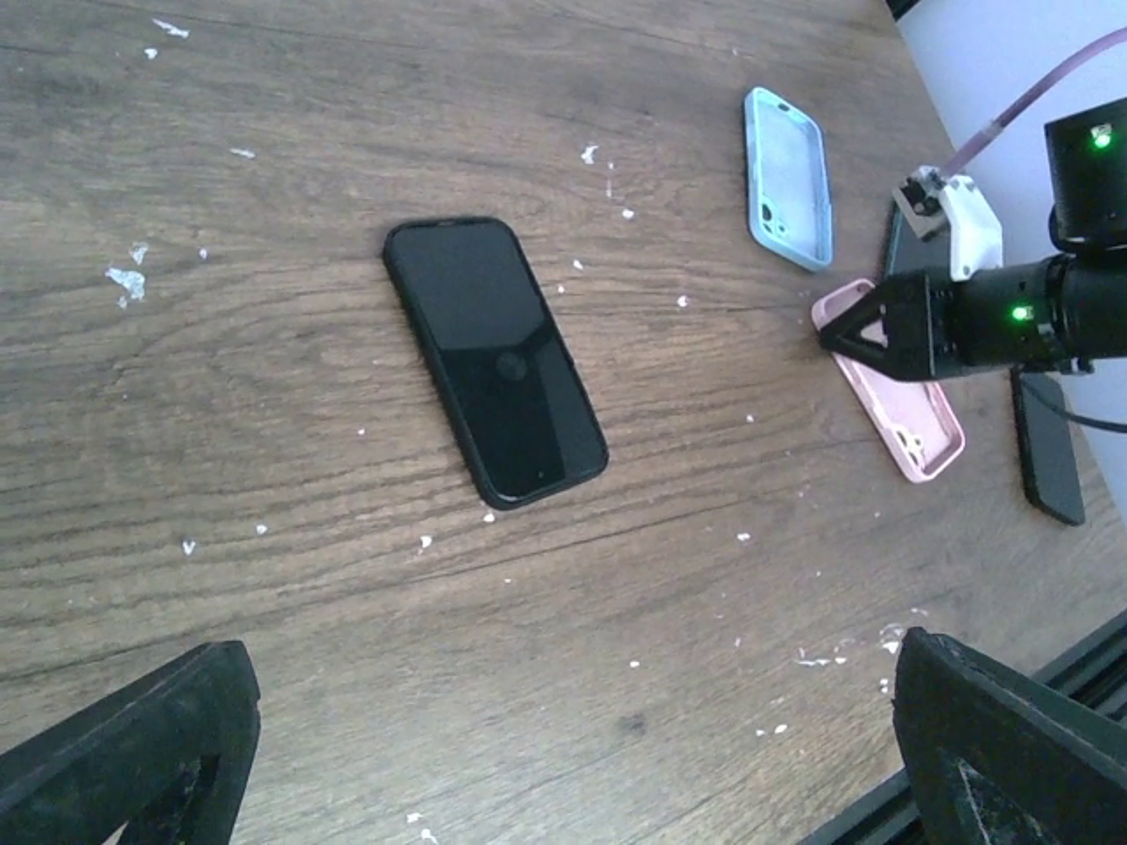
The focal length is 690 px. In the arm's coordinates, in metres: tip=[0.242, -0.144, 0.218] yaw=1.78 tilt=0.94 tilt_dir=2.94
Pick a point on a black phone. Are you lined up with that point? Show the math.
Black phone: pixel (502, 368)
Spot straight below the gripper: (314, 706)
Gap right in the picture ≈ 0.067 m
Gap up in the picture ≈ 0.157 m
Picture right, in the arm's axes = (cos(yaw), sin(yaw)) = (cos(1.78), sin(1.78)) = (-0.208, 0.978)
Picture up, in the arm's axes = (-sin(yaw), cos(yaw)) = (-0.978, -0.208)
Move = gap right · picture right + gap up · picture up = 0.067 · (-0.208, 0.978) + 0.157 · (-0.978, -0.208) = (-0.167, 0.033) m
Goal = tip + move = (0.242, -0.144) + (-0.167, 0.033) = (0.075, -0.111) m
Length of the move = √((-0.167)² + 0.033²) = 0.170 m
Lined up (within 0.02 m)? 0.170 ≥ 0.02, so no
